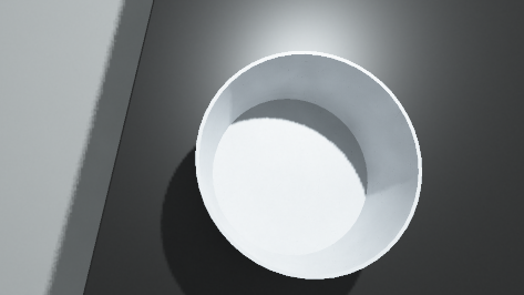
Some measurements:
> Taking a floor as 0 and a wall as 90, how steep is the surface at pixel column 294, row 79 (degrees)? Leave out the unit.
79
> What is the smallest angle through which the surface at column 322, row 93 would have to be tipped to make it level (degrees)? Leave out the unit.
78
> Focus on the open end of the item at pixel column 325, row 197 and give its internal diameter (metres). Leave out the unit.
0.192
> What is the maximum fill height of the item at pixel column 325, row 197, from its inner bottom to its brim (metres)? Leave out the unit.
0.083
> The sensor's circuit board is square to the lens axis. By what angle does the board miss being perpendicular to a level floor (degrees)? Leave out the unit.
75
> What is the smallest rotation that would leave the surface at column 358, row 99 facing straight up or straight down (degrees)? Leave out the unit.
80
